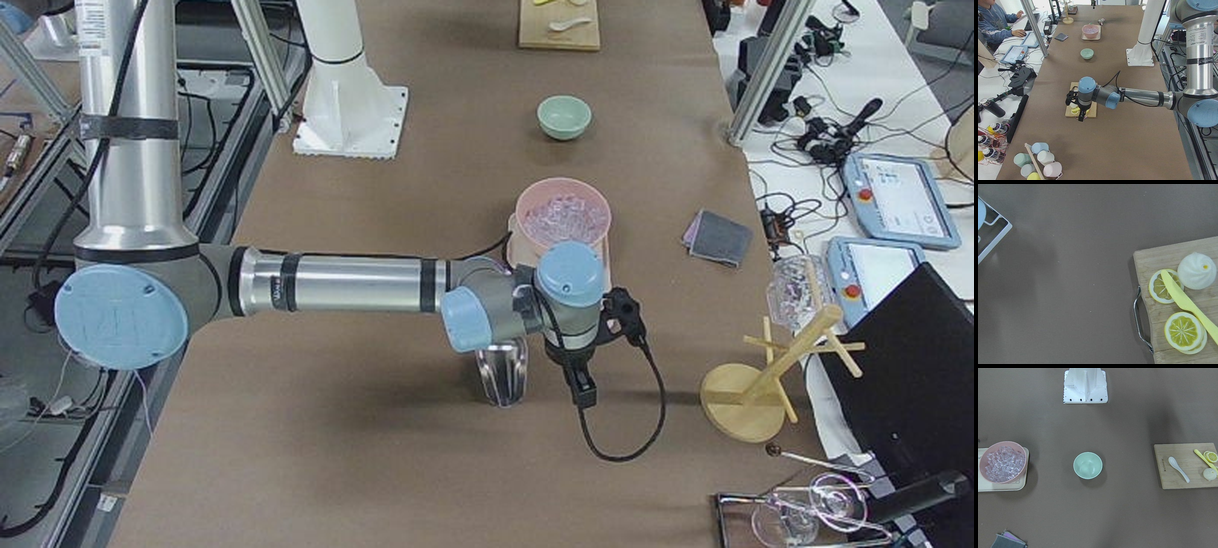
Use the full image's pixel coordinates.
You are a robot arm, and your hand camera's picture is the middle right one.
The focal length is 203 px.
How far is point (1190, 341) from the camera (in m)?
0.317
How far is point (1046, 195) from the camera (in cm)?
39.8
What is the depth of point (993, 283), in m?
0.378
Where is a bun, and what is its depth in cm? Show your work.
Pixel: (1197, 270)
Opposite edges: (1189, 254), (1205, 287)
Apparent span = √((1205 - 1189)² + (287 - 254)²) = 37 px
True span ≈ 5.8 cm
Depth = focal length · true span / apparent span = 203 · 5.8 / 37 = 31.8 cm
